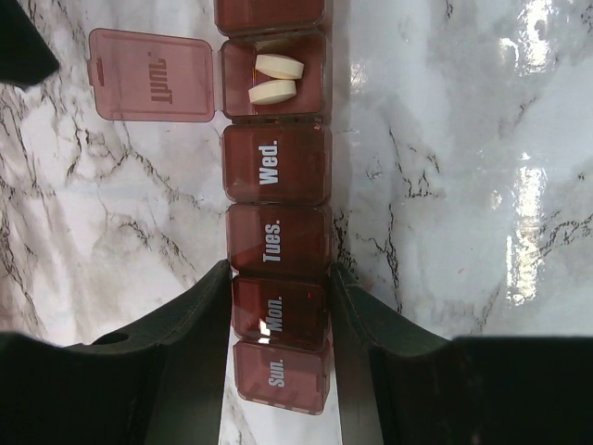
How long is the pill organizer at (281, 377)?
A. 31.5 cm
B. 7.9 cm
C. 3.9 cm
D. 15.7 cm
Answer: C. 3.9 cm
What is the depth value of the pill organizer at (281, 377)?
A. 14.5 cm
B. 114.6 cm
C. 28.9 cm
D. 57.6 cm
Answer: A. 14.5 cm
